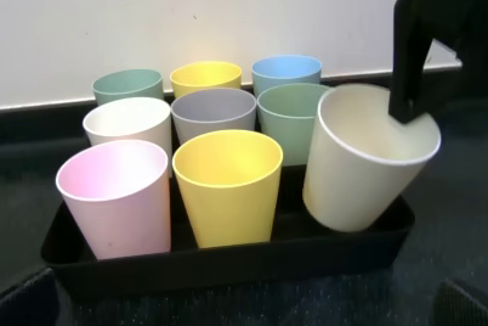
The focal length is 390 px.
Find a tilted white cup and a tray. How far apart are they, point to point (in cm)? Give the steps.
Tilted white cup: pixel (366, 163), depth ≈ 22.8 cm
Tray: pixel (206, 268), depth ≈ 27.0 cm
Gap across the image ≈ 11.7 cm
Depth gap = 27.0 − 22.8 = 4.2 cm
Total distance = √(gap across the image² + depth gap²) = √(11.7² + 4.2²) = 12.4 cm
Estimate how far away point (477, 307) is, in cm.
8.2
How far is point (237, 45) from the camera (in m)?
0.46
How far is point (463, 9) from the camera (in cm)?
18.5
